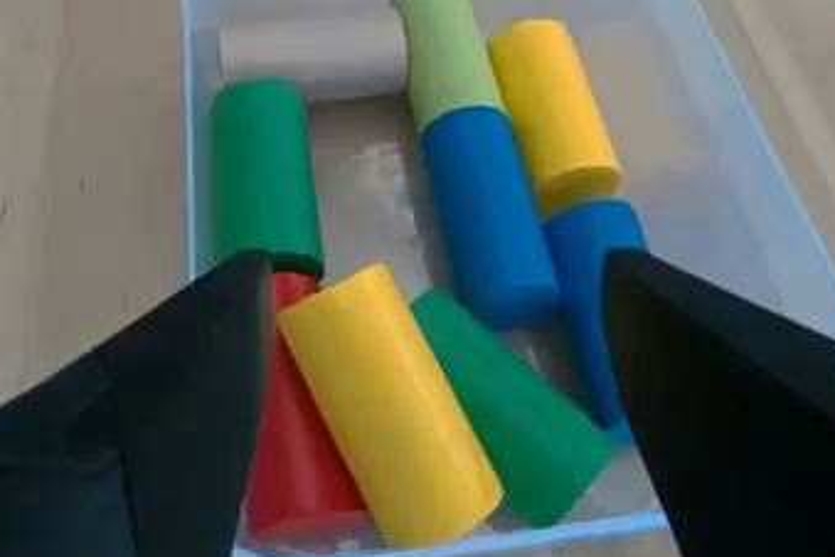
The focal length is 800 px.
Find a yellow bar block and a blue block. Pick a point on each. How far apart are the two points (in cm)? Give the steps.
Yellow bar block: pixel (385, 398), depth ≈ 17.8 cm
Blue block: pixel (498, 260), depth ≈ 22.2 cm
Offset in the image plane ≈ 4.2 cm
Depth offset = 22.2 - 17.8 = 4.4 cm
Total distance = √(offset in the image plane² + depth offset²) = √(4.2² + 4.4²) = 6.1 cm
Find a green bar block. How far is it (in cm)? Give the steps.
Position in the image: (264, 181)
Edge pixels: (214, 180), (312, 178)
Apparent size = √((312 - 214)² + (180 - 178)²) = 98 px
Real size ≈ 2.9 cm
Distance from the camera = focal length · real size / apparent size = 800 · 2.9 / 98 = 23.7 cm
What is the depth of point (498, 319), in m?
0.224
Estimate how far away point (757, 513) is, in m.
0.072
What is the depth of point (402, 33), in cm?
27.0
